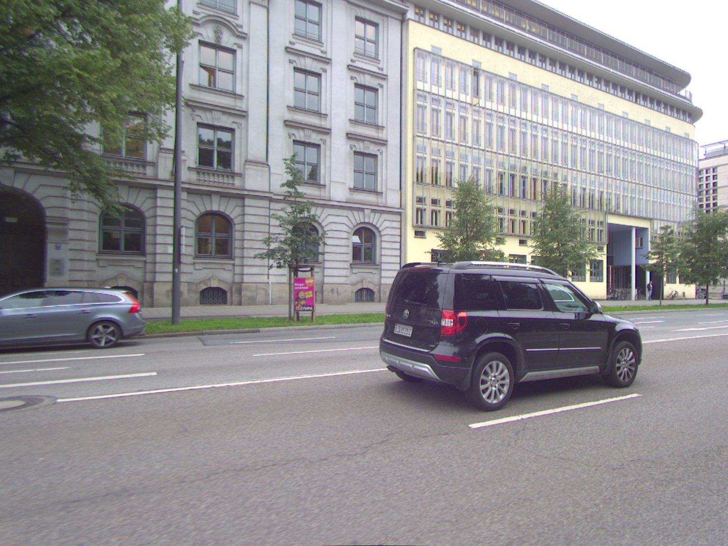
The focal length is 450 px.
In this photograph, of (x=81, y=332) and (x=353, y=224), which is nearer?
(x=81, y=332)

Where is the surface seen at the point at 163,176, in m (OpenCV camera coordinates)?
(-9.87, -4.58, 22.44)

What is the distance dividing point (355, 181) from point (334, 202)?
822 cm

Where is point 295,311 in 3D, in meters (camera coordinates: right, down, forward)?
(-2.63, 1.44, 17.50)

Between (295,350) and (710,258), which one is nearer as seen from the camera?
(295,350)

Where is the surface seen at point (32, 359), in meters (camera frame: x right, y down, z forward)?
(-5.82, 1.47, 8.05)

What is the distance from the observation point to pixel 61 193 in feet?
66.6

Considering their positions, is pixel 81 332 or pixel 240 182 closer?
pixel 81 332

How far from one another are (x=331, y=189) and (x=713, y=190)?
70.3 meters

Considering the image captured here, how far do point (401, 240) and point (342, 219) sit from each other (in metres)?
4.56

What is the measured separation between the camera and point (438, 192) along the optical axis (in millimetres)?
31268

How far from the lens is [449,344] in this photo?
198 inches

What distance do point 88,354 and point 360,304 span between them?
21.2ft

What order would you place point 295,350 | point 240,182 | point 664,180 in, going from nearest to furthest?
1. point 295,350
2. point 240,182
3. point 664,180

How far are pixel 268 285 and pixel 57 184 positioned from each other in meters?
10.6

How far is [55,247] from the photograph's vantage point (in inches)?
802

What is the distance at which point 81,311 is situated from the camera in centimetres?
1036

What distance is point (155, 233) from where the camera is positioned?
2232cm

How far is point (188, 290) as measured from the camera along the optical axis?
23279 millimetres

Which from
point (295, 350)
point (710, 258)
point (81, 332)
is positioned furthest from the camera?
point (710, 258)

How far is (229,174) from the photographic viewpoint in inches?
965

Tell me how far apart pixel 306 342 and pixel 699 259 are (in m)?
33.5

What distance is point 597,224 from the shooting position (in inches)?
1579
